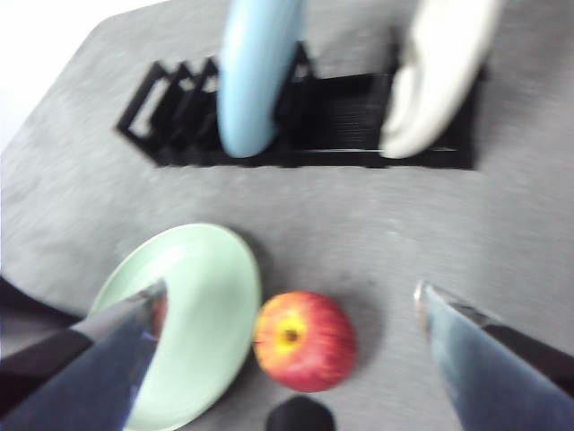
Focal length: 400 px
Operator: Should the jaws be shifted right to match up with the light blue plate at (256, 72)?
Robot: no
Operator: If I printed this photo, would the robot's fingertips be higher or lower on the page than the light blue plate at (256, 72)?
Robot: lower
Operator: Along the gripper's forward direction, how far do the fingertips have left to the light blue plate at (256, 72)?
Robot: 22.3 centimeters
